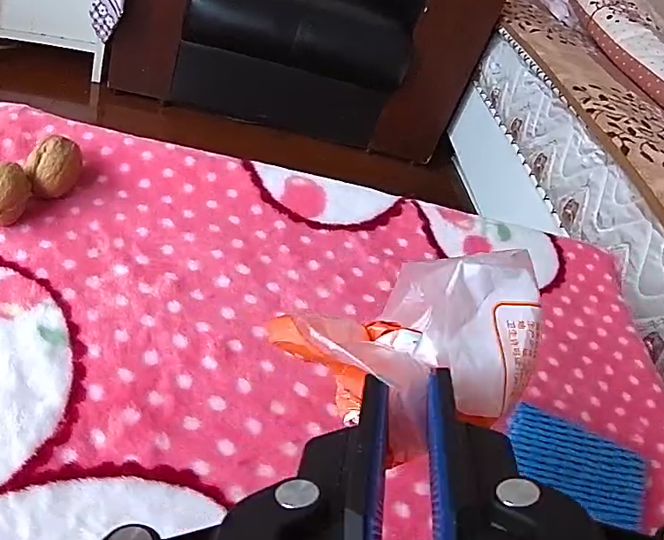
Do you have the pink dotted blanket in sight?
yes

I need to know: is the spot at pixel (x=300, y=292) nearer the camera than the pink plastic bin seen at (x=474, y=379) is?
No pink plastic bin in view, so I can't say.

